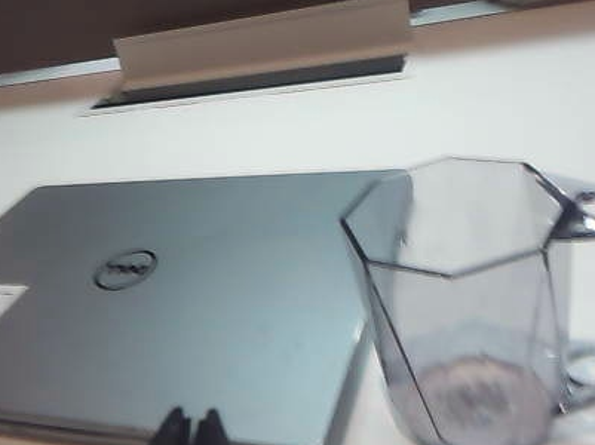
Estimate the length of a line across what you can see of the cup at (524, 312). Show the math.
True size ≈ 10.2 cm
Edges: (483, 161), (553, 419)
Size in pixels = √((553 − 483)² + (419 − 161)²) = 267 px
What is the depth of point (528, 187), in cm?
25.9
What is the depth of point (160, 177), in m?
0.586
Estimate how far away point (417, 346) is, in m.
0.242
